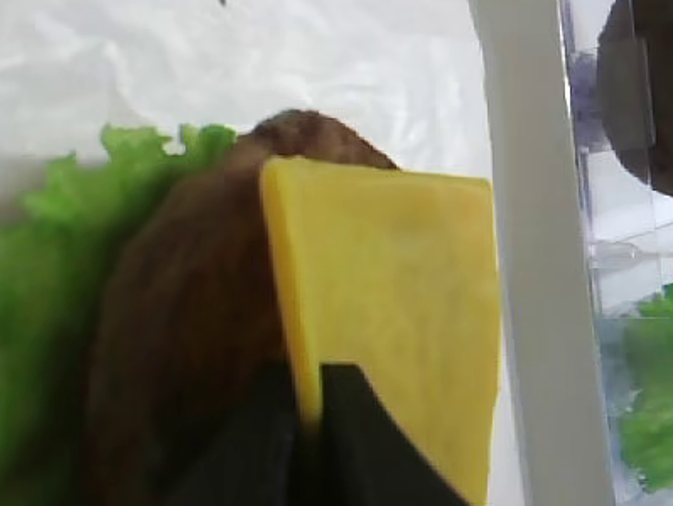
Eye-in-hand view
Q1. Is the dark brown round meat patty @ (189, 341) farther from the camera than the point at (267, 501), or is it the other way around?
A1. dark brown round meat patty @ (189, 341)

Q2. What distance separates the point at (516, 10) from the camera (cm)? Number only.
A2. 26.1

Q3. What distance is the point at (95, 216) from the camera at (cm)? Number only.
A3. 12.9

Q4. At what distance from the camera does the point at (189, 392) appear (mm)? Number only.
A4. 118

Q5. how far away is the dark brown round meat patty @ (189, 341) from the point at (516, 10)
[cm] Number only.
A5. 18.5

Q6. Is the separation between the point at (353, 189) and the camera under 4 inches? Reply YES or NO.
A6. NO.

